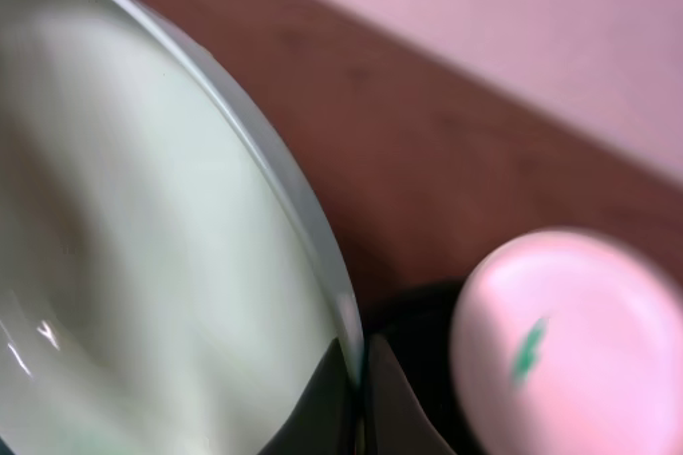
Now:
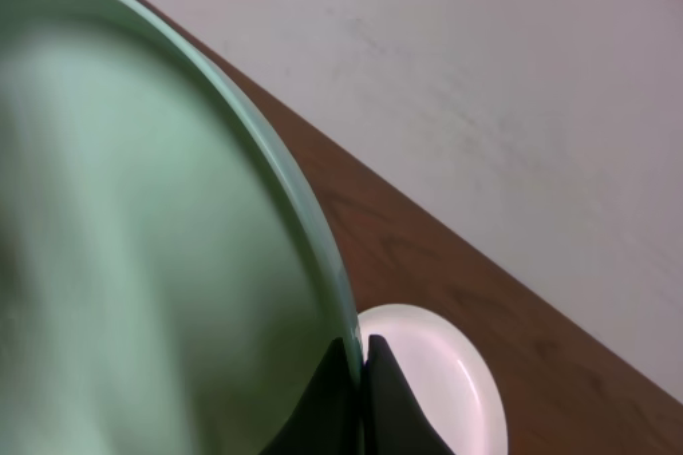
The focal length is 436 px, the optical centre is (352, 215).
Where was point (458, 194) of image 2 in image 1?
[608, 97]
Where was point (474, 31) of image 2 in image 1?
out of view
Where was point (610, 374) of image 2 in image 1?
out of view
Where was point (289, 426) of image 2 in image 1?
on the gripper
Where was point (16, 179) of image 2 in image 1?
[63, 120]
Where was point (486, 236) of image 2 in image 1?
[651, 144]
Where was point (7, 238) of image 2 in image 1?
[75, 192]
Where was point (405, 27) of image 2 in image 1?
out of view
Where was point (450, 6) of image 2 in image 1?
out of view
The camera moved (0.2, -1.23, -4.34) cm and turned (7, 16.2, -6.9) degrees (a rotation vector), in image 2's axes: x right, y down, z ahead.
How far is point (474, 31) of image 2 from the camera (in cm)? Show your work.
Match in image 1: out of view, so can't triangulate
Depth by eye ≈ 45.8 cm
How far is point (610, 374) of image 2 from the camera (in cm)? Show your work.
Match in image 1: out of view, so can't triangulate
Depth by eye ≈ 58.5 cm
